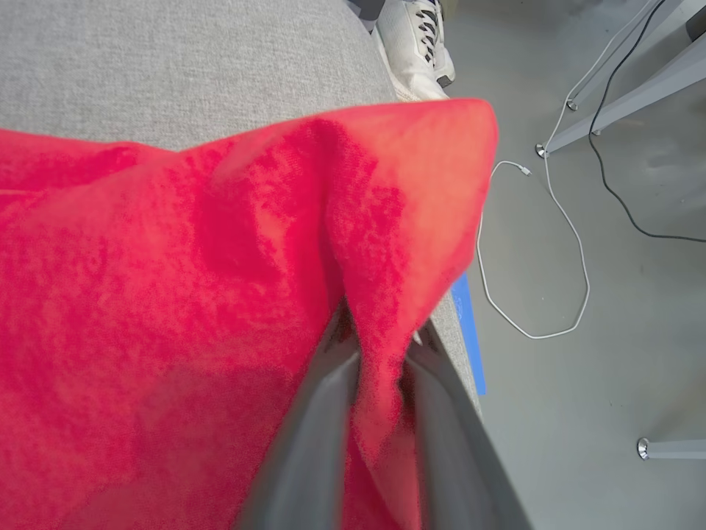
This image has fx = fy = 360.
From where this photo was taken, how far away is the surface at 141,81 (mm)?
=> The camera is 180 millimeters from the surface at 141,81.
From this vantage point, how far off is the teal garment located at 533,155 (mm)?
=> I can't see the teal garment here.
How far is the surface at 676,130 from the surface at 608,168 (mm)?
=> About 423 millimeters, straight-line.
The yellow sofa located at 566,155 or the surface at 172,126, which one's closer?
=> This photo doesn't show any yellow sofa.
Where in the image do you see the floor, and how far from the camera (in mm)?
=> 632,258, 934 millimeters
